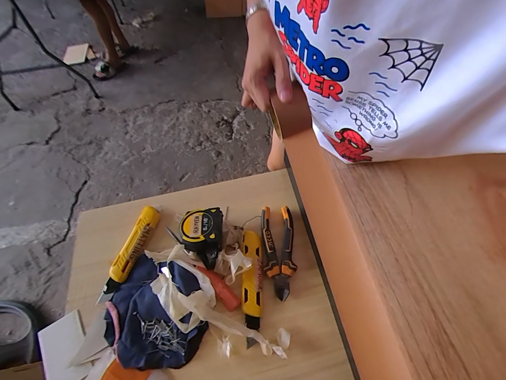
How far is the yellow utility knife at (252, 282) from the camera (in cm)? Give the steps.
Edge pixels: (252, 231), (250, 347)
Real size across the view ≈ 17.4 cm
Size in pixels = √((252 − 250)² + (347 − 231)²) = 116 px
Focal length ≈ 260 px
Distance = focal length × real size / size in pixels = 260 × 17.4 / 116 = 39.0 cm
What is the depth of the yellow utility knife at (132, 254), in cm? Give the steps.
Edge pixels: (154, 207), (101, 302)
Real size across the view ≈ 17.8 cm
Size in pixels = √((154 − 101)² + (302 − 207)²) = 109 px
Distance = focal length × real size / size in pixels = 260 × 17.8 / 109 = 42.5 cm
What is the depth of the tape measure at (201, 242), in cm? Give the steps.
Edge pixels: (209, 208), (209, 270)
Real size across the view ≈ 9.9 cm
Size in pixels = 270 − 208 = 62 px
Distance = focal length × real size / size in pixels = 260 × 9.9 / 62 = 41.5 cm
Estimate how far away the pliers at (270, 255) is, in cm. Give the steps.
Edge pixels: (281, 208), (287, 298)
Real size across the view ≈ 14.5 cm
Size in pixels = √((287 − 281)² + (298 − 208)²) = 90 px
Distance = focal length × real size / size in pixels = 260 × 14.5 / 90 = 41.9 cm
